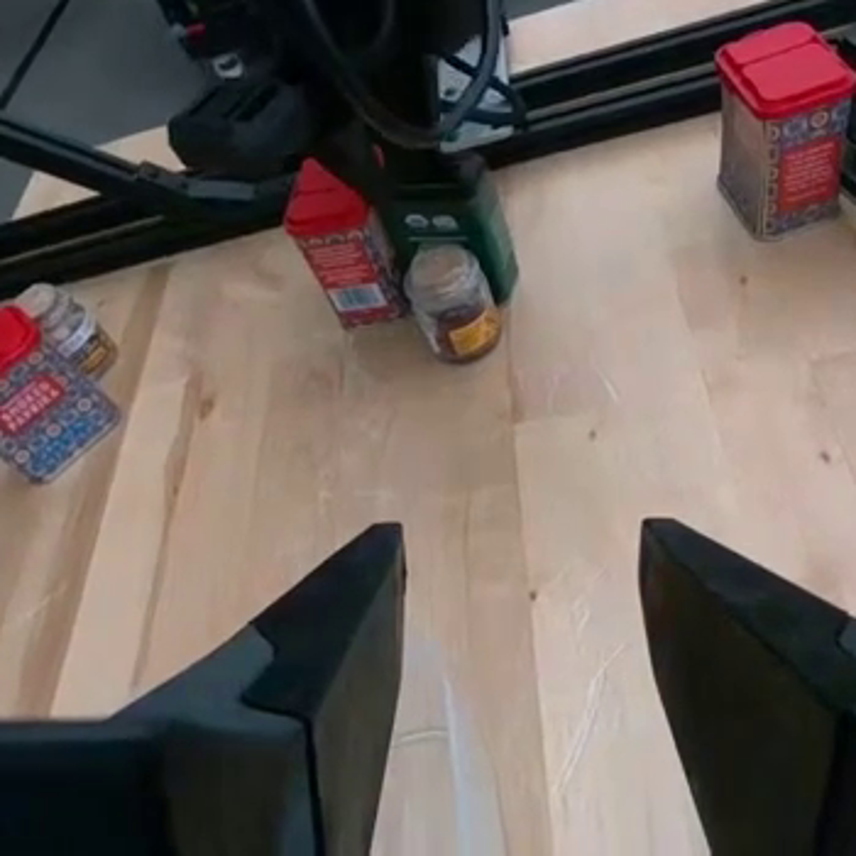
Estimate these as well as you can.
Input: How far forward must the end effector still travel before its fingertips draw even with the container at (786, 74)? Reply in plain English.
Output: Ignoring sideways offset, the container at (786, 74) is ahead of the fingertips along the approach axis by 30.6 centimetres.
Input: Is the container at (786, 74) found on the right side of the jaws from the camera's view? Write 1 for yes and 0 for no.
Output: 1
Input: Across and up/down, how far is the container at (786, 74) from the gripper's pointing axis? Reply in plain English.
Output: To line the gripper up with the container at (786, 74) in its own frame, it should move 14.9 centimetres to the right and 7.7 centimetres up.
